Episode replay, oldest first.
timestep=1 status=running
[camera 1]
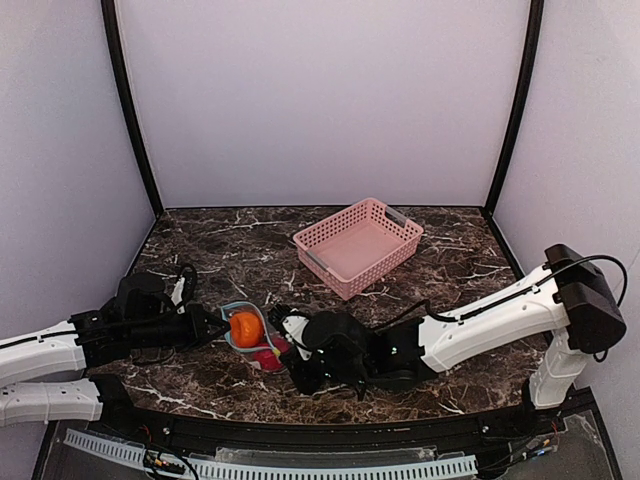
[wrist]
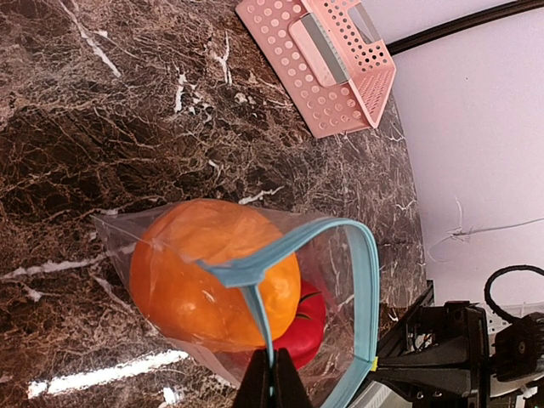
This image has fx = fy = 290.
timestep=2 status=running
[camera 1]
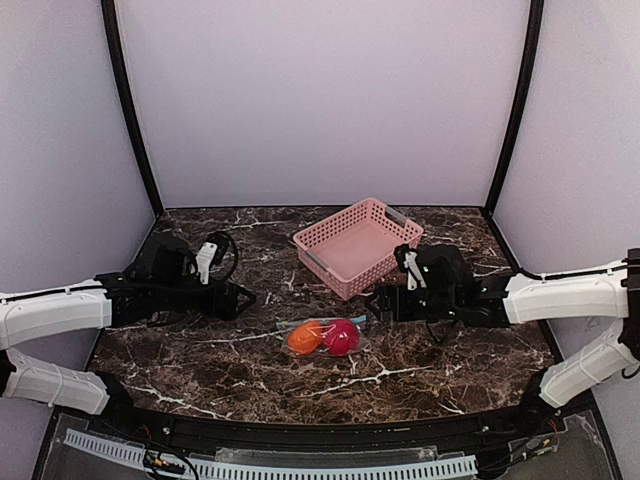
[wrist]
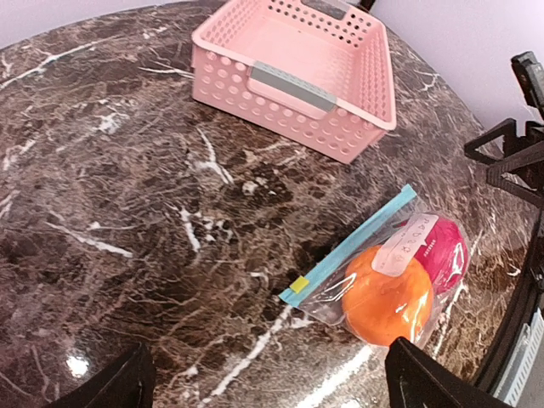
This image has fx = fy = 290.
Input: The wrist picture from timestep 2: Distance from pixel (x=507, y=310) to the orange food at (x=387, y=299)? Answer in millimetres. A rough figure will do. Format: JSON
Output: {"value_mm": 297}
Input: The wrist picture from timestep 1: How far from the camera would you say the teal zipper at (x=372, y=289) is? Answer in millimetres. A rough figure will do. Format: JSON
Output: {"value_mm": 138}
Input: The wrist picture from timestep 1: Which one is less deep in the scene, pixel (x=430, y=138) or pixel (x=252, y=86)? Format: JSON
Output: {"value": "pixel (x=252, y=86)"}
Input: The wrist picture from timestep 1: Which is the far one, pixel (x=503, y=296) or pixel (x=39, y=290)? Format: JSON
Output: {"value": "pixel (x=503, y=296)"}
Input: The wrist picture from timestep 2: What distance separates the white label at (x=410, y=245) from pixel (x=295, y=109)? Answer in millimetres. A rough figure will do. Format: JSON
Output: {"value_mm": 161}
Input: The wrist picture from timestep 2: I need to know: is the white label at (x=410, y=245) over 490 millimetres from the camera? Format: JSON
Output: {"value": false}
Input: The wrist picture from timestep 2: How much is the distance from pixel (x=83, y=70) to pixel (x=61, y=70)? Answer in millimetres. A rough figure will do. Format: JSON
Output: {"value_mm": 32}
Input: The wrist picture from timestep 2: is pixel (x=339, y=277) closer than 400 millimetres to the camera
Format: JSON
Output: {"value": true}
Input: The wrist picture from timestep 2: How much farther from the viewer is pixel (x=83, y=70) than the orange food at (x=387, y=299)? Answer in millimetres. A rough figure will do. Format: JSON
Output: {"value_mm": 84}
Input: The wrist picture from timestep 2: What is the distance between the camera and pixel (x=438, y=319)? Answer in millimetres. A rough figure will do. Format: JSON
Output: {"value_mm": 266}
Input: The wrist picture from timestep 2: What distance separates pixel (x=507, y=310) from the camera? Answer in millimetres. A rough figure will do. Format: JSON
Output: {"value_mm": 305}
